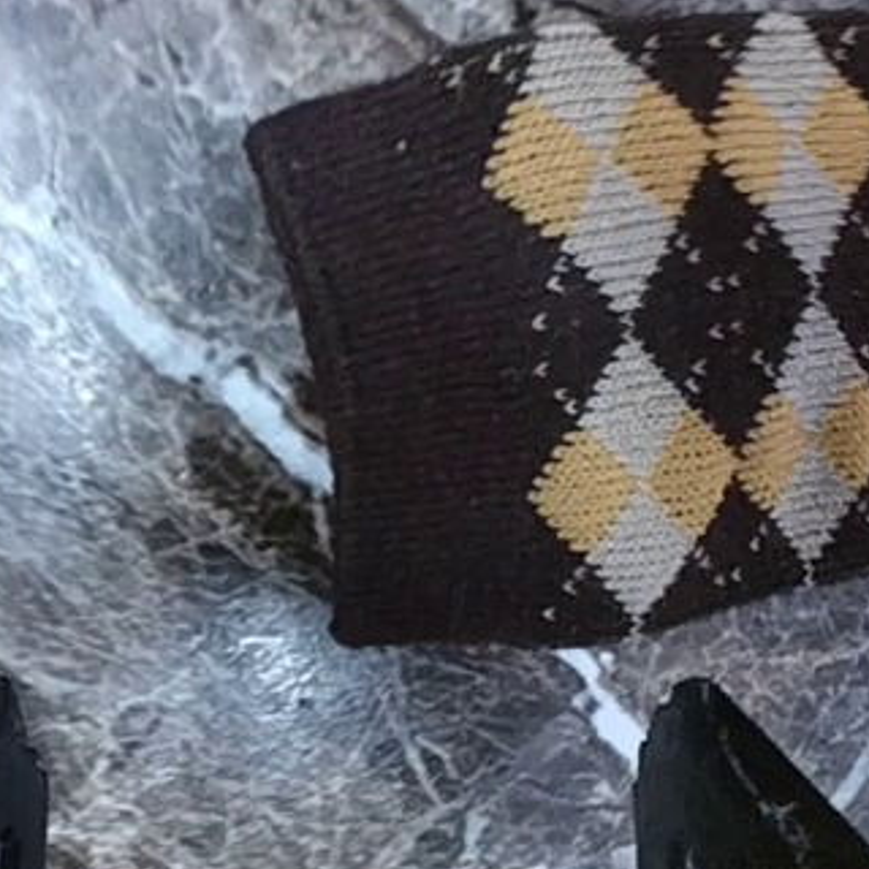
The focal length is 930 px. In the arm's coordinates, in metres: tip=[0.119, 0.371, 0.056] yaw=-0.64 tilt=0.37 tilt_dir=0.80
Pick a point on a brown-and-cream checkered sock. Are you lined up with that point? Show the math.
Brown-and-cream checkered sock: at (704, 313)
Spot straight below the gripper: (330, 585)
Gap right in the picture ≈ 0.045 m
Gap up in the picture ≈ 0.035 m
Picture right, in the arm's axes = (cos(yaw), sin(yaw)) = (cos(-0.64), sin(-0.64)) = (0.802, -0.597)
Picture up, in the arm's axes = (-sin(yaw), cos(yaw)) = (0.597, 0.802)
Move = gap right × picture right + gap up × picture up = 0.045 × (0.802, -0.597) + 0.035 × (0.597, 0.802) = (0.057, 0.001) m
Goal = tip + move = (0.119, 0.371) + (0.057, 0.001) = (0.176, 0.372) m
Distance to move = √(0.057² + 0.001²) = 0.057 m
Lined up (within 0.02 m)? 0.057 ≥ 0.02, so no
